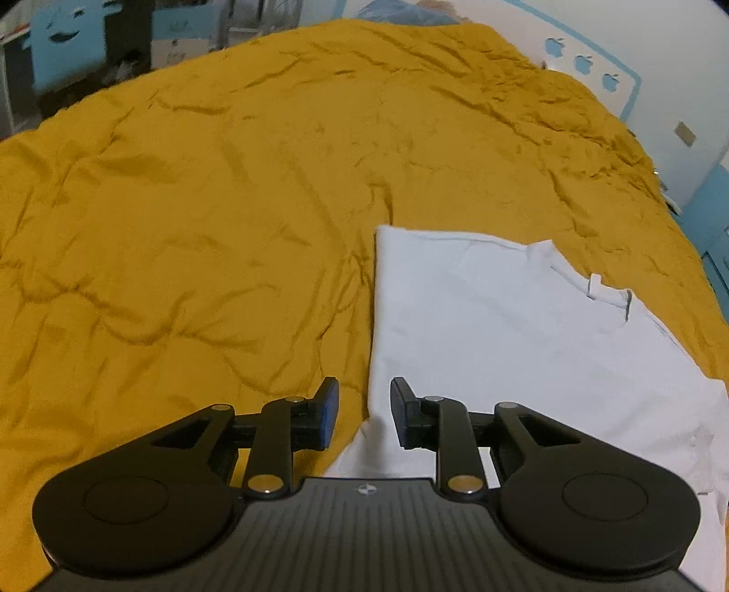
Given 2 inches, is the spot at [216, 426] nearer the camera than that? no
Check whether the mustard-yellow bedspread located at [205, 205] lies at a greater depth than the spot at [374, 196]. no
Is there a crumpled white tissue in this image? no
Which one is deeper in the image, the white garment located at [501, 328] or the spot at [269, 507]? the white garment located at [501, 328]
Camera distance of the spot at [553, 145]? about 27.6 inches
